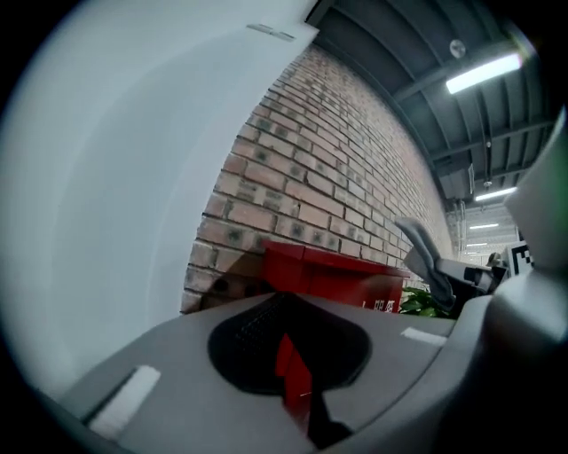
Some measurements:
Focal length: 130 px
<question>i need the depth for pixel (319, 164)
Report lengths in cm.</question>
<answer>~43.9 cm.</answer>
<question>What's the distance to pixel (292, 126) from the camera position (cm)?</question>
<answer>~41.2 cm.</answer>
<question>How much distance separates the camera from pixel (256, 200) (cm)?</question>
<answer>~33.8 cm.</answer>
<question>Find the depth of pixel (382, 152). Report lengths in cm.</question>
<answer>~68.6 cm.</answer>
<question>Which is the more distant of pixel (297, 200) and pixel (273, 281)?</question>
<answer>Pixel (297, 200).</answer>
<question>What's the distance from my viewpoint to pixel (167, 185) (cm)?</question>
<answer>~24.3 cm.</answer>
